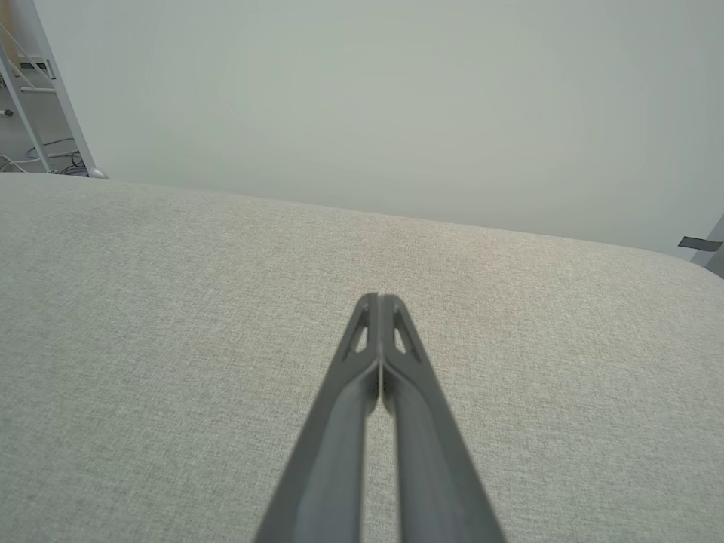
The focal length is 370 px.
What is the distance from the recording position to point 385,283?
33.4 cm

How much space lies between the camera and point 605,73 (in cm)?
48.6

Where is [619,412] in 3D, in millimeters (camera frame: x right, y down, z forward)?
(174, 95, 243)

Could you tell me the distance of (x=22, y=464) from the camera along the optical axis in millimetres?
201

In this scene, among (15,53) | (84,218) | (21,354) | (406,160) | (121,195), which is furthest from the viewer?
(15,53)

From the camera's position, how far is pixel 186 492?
7.68 inches

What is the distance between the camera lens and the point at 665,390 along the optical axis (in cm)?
26.1

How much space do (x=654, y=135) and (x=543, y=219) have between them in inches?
7.61

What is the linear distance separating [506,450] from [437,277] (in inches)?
6.45

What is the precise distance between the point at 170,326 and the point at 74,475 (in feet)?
0.353

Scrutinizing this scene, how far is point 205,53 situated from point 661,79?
67.0cm

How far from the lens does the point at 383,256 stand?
367 mm

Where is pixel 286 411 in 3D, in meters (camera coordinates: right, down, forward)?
(-0.047, 0.087, 0.231)

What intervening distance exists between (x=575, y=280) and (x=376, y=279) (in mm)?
198

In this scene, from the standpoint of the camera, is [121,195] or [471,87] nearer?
[121,195]

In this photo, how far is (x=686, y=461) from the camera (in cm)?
21.9

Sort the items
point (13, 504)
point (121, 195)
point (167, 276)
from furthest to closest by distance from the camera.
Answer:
point (121, 195) > point (167, 276) > point (13, 504)

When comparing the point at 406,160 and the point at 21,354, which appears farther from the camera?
the point at 406,160

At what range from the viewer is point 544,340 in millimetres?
289

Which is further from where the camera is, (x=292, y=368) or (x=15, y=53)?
(x=15, y=53)

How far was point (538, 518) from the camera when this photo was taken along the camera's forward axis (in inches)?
7.55

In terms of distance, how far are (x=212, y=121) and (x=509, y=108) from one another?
501 mm

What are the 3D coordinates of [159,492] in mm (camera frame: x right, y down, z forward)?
(-108, 118, 195)
